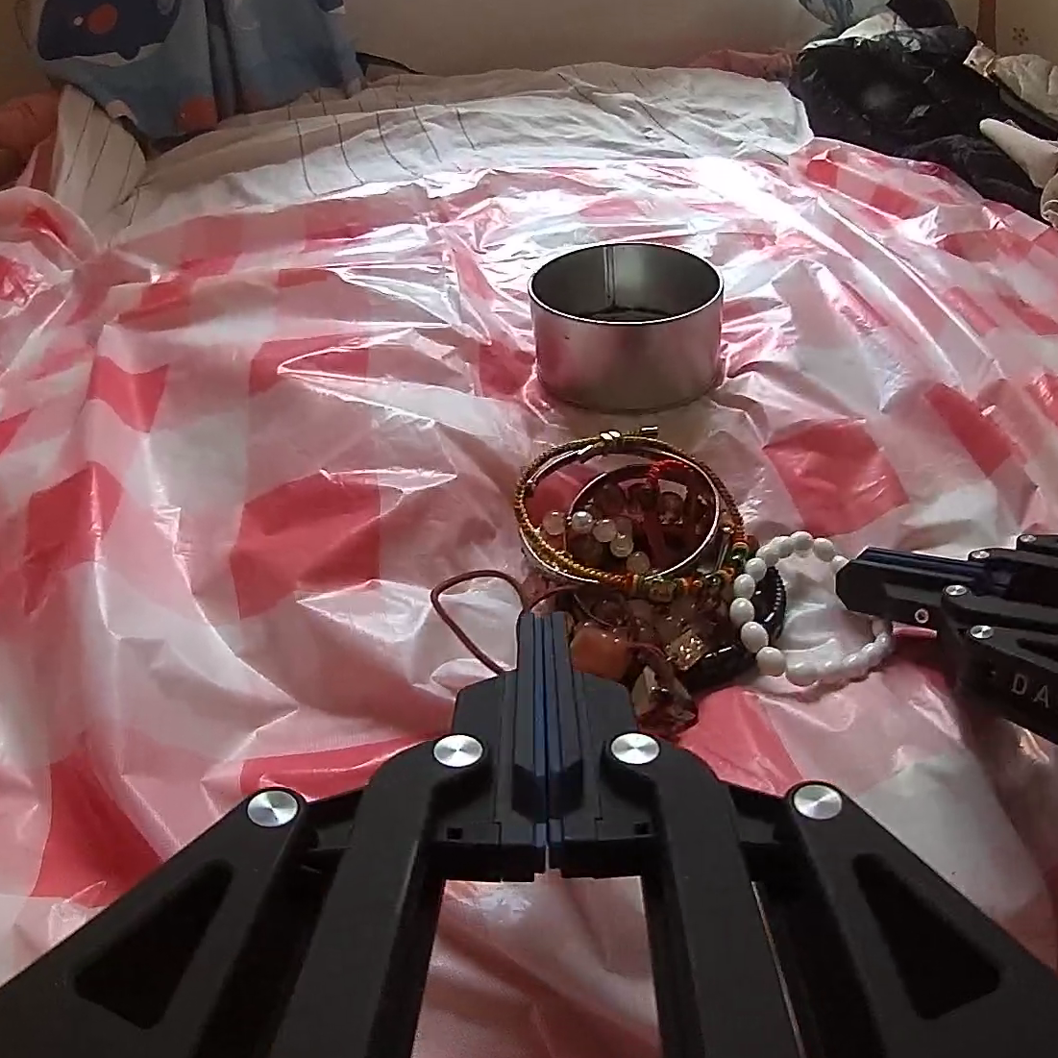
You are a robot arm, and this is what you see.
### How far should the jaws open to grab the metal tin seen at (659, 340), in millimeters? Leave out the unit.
89

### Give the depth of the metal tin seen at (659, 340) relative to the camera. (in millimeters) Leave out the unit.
250

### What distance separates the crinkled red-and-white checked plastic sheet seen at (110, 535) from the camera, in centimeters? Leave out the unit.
16.7

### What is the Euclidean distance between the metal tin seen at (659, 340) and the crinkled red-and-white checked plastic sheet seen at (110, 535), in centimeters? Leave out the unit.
23.3

